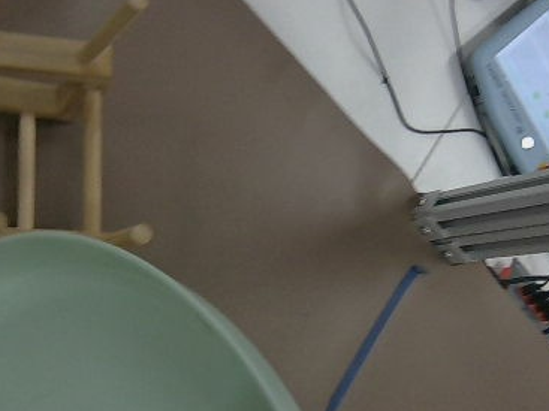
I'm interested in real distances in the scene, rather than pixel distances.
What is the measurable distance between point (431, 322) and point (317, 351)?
4.81 inches

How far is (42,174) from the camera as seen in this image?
0.45 metres

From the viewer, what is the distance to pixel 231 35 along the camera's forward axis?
1.775 ft

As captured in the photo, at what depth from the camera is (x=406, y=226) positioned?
0.60m

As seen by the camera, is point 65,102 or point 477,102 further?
point 477,102

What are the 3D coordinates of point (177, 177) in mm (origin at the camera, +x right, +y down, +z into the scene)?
(-69, -20, 501)

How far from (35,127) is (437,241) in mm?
340

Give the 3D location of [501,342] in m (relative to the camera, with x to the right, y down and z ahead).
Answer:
(0.215, 0.130, 0.640)

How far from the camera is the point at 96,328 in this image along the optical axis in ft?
0.74

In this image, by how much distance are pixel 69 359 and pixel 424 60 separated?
0.65 meters

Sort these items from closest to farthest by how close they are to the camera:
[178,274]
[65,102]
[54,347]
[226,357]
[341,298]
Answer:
[226,357] < [54,347] < [65,102] < [178,274] < [341,298]

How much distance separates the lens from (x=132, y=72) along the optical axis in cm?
49.6

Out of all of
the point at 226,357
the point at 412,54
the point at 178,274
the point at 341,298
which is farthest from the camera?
the point at 412,54

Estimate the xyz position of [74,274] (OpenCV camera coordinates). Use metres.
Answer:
(-0.065, 0.023, 0.228)

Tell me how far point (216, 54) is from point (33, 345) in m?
0.34

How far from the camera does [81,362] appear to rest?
22.9cm

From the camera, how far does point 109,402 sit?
0.22 m

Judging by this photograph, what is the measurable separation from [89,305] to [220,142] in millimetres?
307

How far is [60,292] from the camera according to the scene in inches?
9.13

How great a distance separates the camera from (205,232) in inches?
19.94

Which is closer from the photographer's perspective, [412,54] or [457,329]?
[457,329]

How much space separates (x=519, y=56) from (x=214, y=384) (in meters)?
0.74
